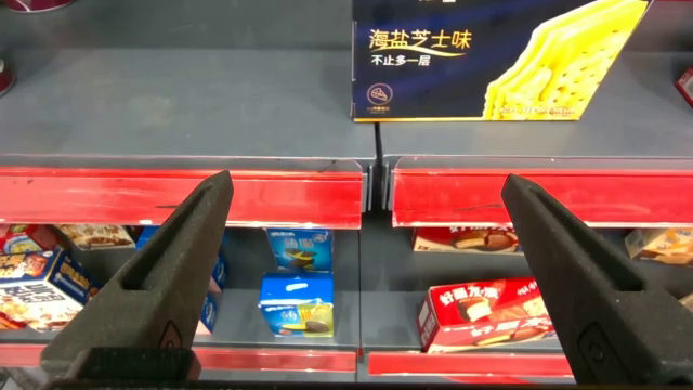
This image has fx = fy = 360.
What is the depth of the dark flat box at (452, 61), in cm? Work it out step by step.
Physical size ≈ 15.6 cm
Edges: (352, 61), (614, 61)
Apparent size = 614 − 352 = 262 px
Depth = focal length × physical size ÷ apparent size = 360 × 15.6 ÷ 262 = 21.4 cm
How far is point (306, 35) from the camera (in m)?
0.33
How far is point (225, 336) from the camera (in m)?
0.56
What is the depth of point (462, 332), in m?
0.47
